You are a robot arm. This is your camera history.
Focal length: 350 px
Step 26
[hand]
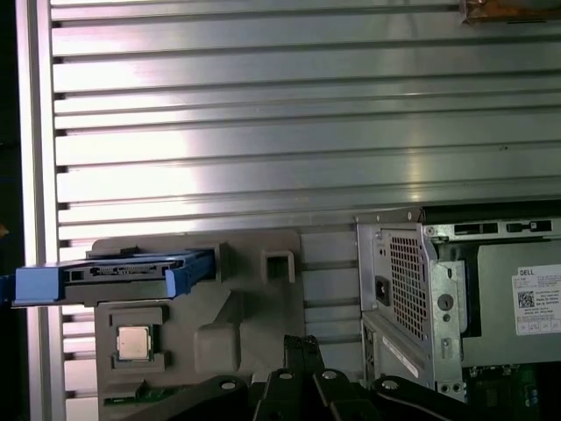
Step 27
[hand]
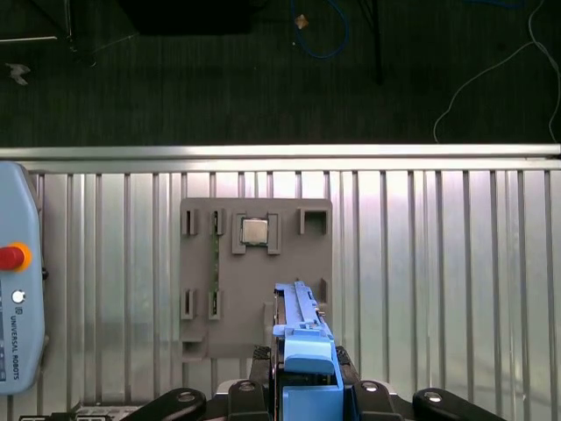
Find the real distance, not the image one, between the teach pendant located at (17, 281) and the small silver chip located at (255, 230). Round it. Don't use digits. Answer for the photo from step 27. thirty centimetres
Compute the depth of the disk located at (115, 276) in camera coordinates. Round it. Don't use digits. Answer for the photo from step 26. twenty-one centimetres
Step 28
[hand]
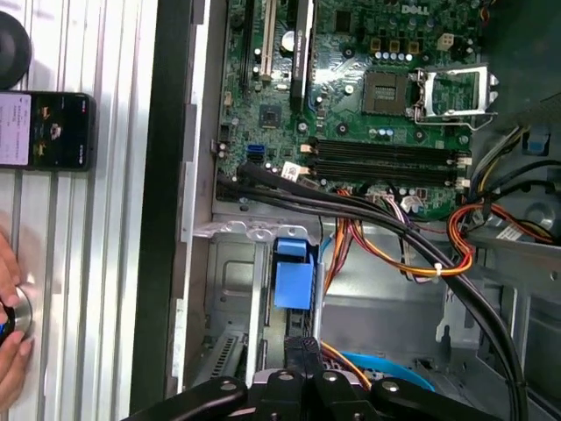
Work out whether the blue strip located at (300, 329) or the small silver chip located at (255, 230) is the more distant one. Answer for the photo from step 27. the small silver chip
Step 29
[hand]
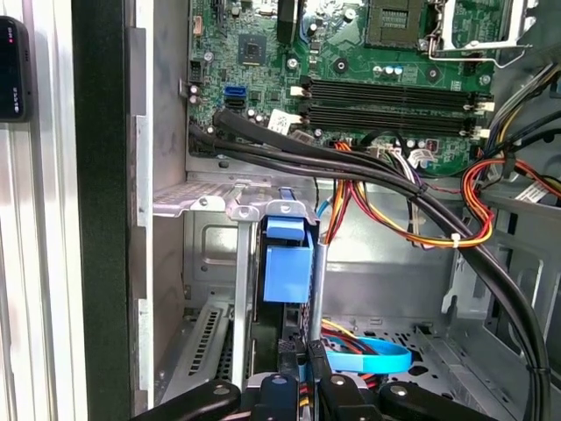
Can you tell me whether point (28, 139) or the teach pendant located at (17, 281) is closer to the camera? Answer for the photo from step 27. the teach pendant located at (17, 281)
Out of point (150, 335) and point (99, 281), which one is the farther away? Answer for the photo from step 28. point (99, 281)
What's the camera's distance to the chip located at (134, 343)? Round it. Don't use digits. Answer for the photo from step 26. thirty-four centimetres
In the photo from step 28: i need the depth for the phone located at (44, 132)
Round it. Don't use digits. thirty-five centimetres
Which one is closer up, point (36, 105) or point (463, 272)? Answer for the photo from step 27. point (463, 272)
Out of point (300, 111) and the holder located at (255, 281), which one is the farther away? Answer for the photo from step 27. point (300, 111)
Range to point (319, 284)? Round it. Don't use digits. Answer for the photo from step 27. forty-seven centimetres
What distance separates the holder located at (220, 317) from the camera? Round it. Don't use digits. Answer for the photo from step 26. twenty-six centimetres
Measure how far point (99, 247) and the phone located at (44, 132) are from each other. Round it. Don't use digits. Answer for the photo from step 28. thirteen centimetres
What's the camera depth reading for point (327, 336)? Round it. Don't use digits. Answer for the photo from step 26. thirty-seven centimetres
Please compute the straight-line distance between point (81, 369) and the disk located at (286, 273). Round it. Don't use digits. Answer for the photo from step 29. thirty centimetres
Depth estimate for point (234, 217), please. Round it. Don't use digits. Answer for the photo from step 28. thirty-five centimetres
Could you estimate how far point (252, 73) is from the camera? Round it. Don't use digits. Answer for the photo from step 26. thirty-eight centimetres
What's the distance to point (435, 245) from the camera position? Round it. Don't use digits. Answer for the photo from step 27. forty-eight centimetres
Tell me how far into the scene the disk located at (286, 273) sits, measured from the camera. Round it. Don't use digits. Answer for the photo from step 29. sixteen centimetres
